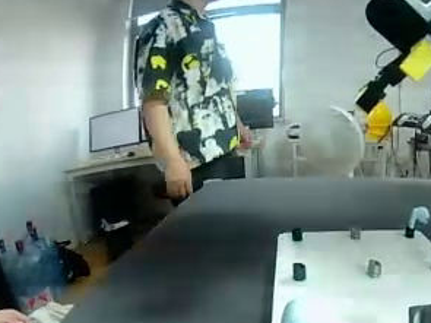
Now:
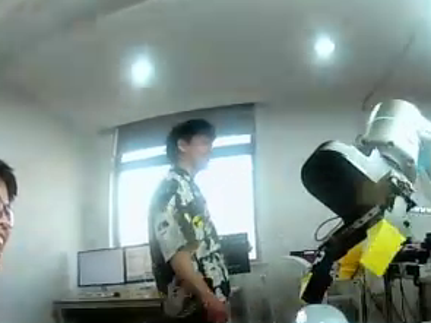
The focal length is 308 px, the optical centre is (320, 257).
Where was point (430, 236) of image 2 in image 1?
out of view
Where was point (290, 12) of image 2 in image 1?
out of view
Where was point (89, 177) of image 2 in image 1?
[102, 43]
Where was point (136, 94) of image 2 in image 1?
out of view
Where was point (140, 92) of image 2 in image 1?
out of view
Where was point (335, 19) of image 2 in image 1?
out of view
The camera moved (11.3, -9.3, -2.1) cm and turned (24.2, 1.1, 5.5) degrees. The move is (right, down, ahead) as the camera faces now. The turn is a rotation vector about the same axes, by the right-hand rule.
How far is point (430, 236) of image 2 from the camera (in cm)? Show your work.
In image 1: out of view, so can't triangulate
Depth ≈ 186.2 cm
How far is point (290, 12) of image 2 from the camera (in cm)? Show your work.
In image 1: out of view, so can't triangulate
Depth ≈ 164.4 cm
